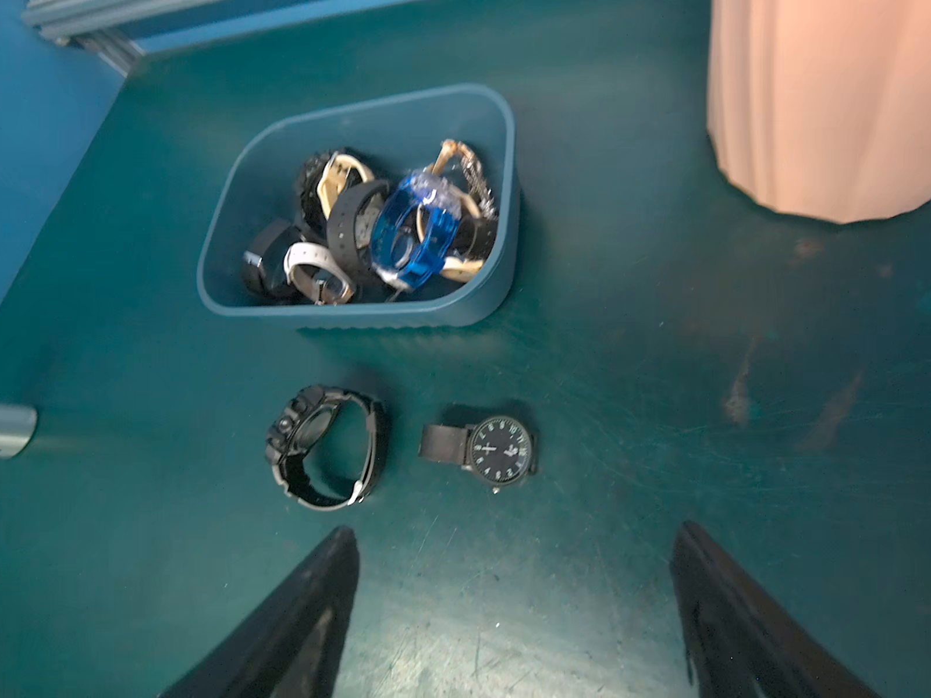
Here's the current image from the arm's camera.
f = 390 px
The gap from the gripper tips to the chunky watch at pixel 324,448 is around 242 mm.
Compared with the fingertips, the round-faced watch at pixel 499,449 sits off to the side by 4 mm to the left.
The axial distance from the jaws to the round-faced watch at pixel 499,449 is 127 mm.
